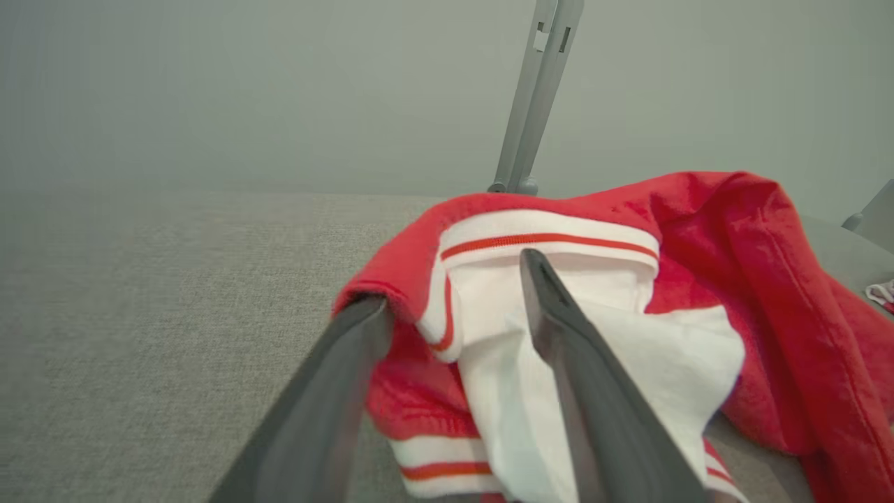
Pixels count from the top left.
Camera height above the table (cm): 15
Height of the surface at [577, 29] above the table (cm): 14
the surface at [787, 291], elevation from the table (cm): 7
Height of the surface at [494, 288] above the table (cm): 7
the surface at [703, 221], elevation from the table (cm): 7
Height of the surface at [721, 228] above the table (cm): 7
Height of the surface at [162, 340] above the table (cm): 0
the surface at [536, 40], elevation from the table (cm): 12
